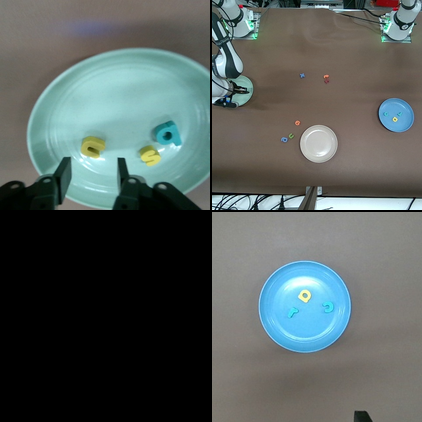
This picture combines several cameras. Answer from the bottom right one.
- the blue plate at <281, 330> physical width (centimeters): 20
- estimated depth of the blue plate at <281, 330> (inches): 23
